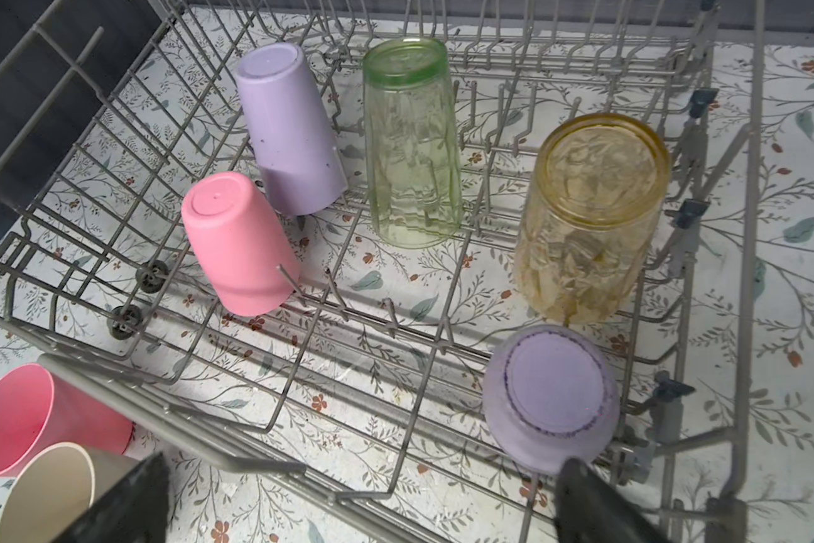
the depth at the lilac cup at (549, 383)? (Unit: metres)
About 0.197m.
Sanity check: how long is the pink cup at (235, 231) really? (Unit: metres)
About 0.116m.
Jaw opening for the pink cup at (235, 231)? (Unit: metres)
About 0.067m.
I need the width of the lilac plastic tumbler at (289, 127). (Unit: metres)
About 0.070m.
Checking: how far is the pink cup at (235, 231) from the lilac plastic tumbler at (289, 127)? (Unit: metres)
About 0.095m.
